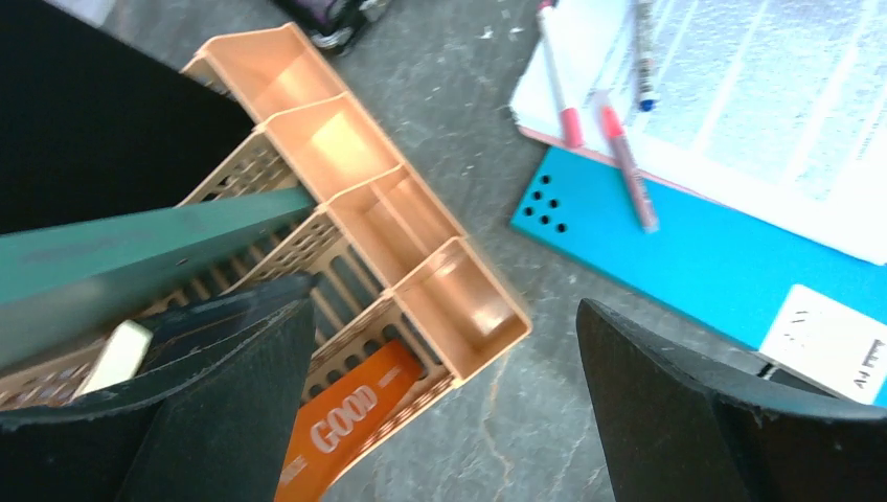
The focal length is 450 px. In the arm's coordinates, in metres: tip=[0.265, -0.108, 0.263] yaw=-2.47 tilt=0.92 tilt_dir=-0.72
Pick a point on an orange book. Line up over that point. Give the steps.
Orange book: at (386, 373)
Where the gripper would land: (501, 282)
Offset right in the image ≈ -0.088 m
Offset up in the image ≈ -0.071 m
Image right, in the arm's axes = (cos(yaw), sin(yaw)) = (cos(-2.47), sin(-2.47)) = (-0.783, -0.622)
Image up, in the arm's axes = (-sin(yaw), cos(yaw)) = (0.622, -0.783)
Move = offset right · image right + offset up · image up = -0.088 · (-0.783, -0.622) + (-0.071) · (0.622, -0.783) = (0.025, 0.110) m
Target = tip + move = (0.265, -0.108) + (0.025, 0.110) = (0.290, 0.002) m
Length of the move = √(0.025² + 0.110²) = 0.113 m
Lined up before moving (within 0.02 m)? 0.113 ≥ 0.02, so no
